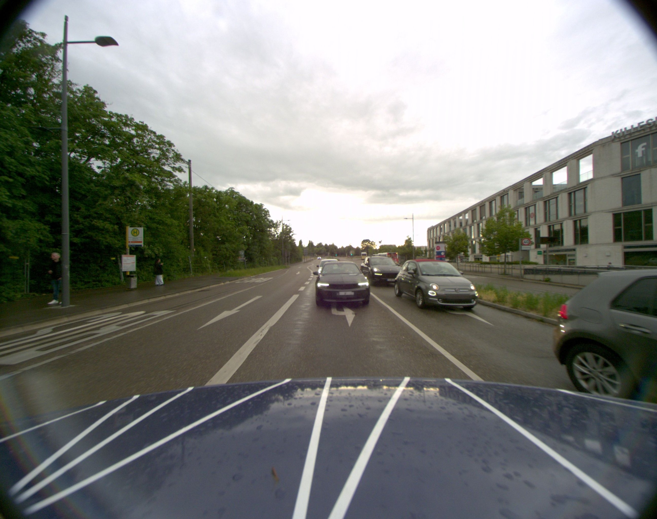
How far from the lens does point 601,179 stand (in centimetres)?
2743

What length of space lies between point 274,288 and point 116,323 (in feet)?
25.0

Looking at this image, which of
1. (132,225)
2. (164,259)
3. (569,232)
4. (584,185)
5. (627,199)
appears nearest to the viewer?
(132,225)

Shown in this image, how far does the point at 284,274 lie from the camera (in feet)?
85.2

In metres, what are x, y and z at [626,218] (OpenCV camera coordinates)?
(34.97, -5.17, 27.17)

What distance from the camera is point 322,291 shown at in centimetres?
749

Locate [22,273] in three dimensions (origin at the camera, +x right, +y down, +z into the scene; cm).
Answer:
(-1315, 47, 987)

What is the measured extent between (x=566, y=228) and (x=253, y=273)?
1654 inches

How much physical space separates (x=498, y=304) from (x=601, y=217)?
34212 mm

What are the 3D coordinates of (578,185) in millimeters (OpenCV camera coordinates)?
(32357, -9952, 30049)

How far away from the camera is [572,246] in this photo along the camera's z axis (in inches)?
1222

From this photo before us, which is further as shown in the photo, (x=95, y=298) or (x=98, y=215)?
(x=98, y=215)

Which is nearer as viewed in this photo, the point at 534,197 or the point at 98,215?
the point at 98,215

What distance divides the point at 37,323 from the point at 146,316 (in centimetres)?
234

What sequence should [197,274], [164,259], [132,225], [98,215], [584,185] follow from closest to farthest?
[98,215] < [132,225] < [164,259] < [197,274] < [584,185]

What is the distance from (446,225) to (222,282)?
78.8m

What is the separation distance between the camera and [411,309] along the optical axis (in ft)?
24.2

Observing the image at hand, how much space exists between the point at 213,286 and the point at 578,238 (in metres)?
44.3

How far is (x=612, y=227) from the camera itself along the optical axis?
26900mm

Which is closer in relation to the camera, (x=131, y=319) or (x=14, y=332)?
(x=14, y=332)

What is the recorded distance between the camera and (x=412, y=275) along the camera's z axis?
7.44 meters

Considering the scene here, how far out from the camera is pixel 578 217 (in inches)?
1186

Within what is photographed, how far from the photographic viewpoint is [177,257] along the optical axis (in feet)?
63.1
